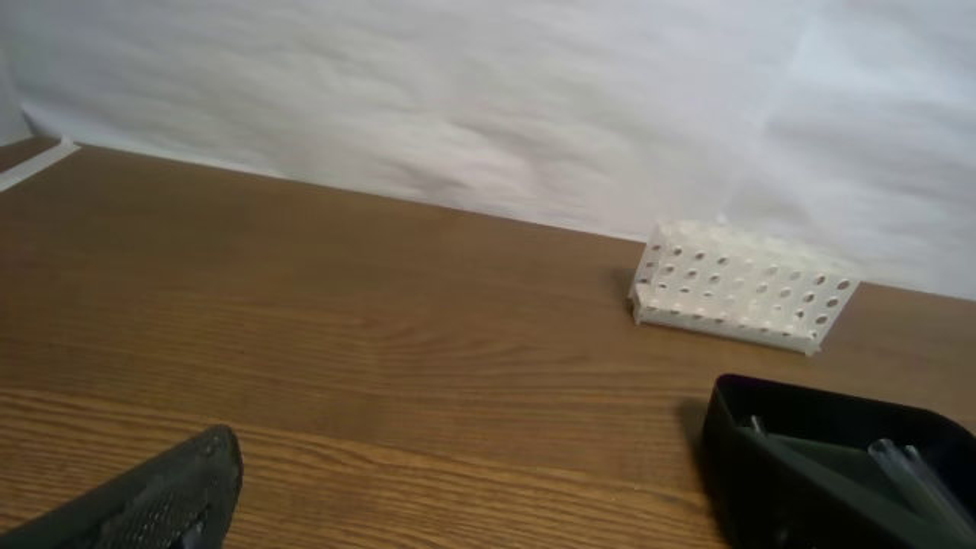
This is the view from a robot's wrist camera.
At what distance from the camera does the narrow white strip appear (centimetres)? Round it. Answer: 59 cm
Can you estimate how wide the white perforated rack actually is (centimetres)? Round it. Answer: 10 cm
Guess how far the white perforated rack is from the lens. Give it in centimetres. Round it. Answer: 46 cm
